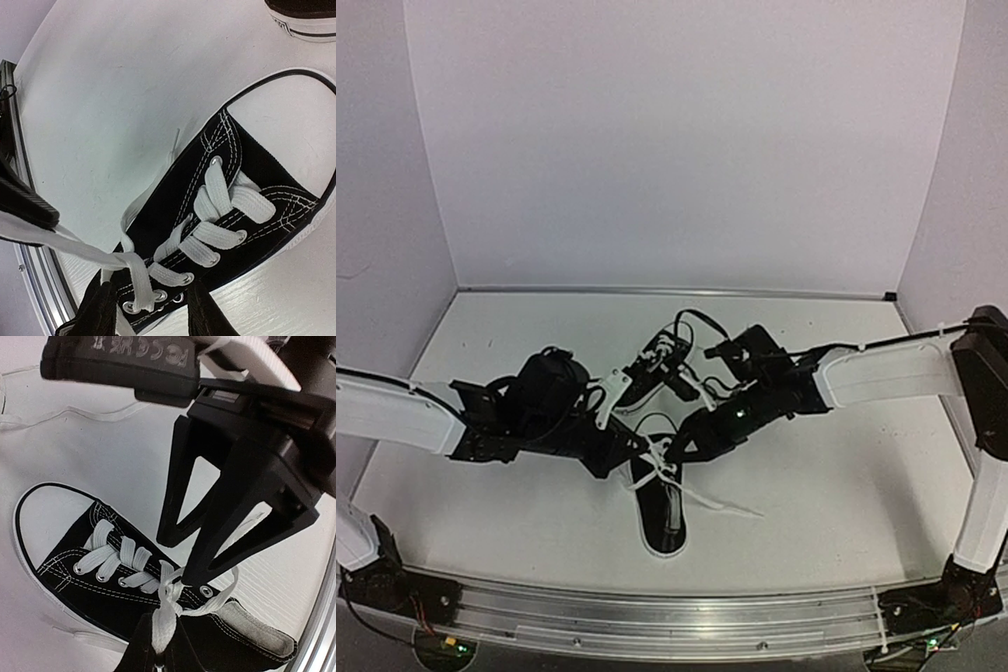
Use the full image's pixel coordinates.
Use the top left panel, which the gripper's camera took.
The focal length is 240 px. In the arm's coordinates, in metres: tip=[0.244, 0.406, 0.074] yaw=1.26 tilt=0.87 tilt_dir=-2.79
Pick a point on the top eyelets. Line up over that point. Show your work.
Top eyelets: at (161, 297)
Going straight down, the gripper lands at: (174, 282)
Offset right in the picture ≈ -0.009 m
Offset up in the picture ≈ -0.010 m
Picture right, in the arm's axes = (cos(yaw), sin(yaw)) = (cos(1.26), sin(1.26)) = (0.306, 0.952)
Picture up, in the arm's axes = (-sin(yaw), cos(yaw)) = (-0.952, 0.306)
Move = offset right × picture right + offset up × picture up = -0.009 × (0.306, 0.952) + (-0.010) × (-0.952, 0.306) = (0.007, -0.012) m
Target = tip + move = (0.244, 0.406) + (0.007, -0.012) = (0.251, 0.394) m
Distance to move = √(0.007² + (-0.012)²) = 0.014 m
Lined up to begin with (within 0.02 m)? 0.014 < 0.02, so yes
